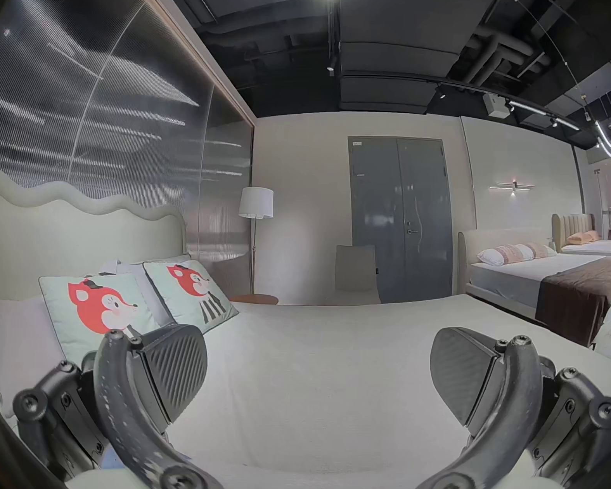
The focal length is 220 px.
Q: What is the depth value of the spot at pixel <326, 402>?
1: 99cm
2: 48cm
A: 2: 48cm
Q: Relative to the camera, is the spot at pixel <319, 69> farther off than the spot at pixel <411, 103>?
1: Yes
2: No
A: 1: Yes
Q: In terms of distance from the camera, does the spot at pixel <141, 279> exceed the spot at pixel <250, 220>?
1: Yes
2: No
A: 2: No
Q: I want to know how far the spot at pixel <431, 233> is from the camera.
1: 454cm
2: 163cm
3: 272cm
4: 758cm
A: 3: 272cm
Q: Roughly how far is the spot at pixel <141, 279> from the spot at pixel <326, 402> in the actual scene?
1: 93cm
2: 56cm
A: 1: 93cm
